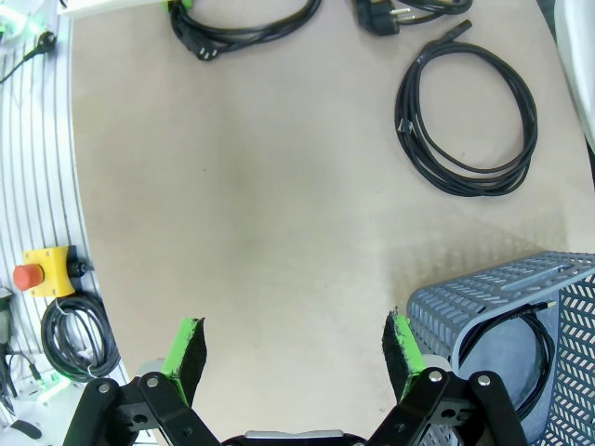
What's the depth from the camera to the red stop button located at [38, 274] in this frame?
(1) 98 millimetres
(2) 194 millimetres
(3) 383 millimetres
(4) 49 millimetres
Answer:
(3)
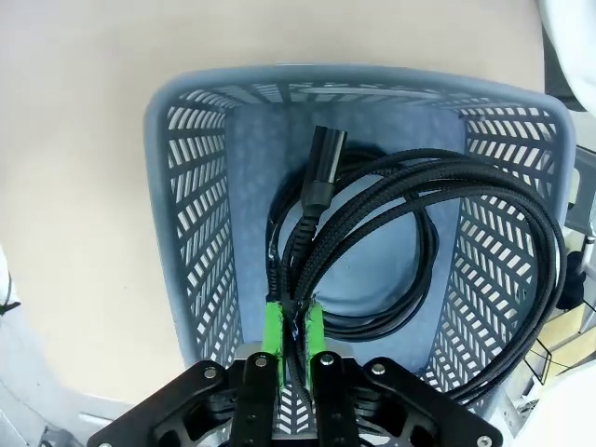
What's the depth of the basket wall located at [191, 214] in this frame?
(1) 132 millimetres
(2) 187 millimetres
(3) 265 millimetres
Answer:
(2)
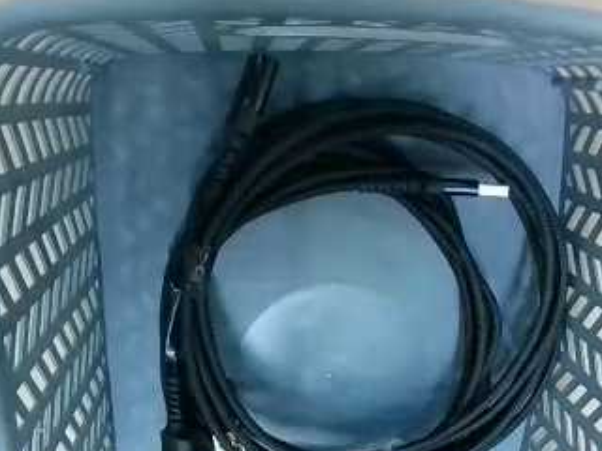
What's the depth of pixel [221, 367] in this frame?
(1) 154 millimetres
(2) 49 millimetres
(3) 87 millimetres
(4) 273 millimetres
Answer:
(4)
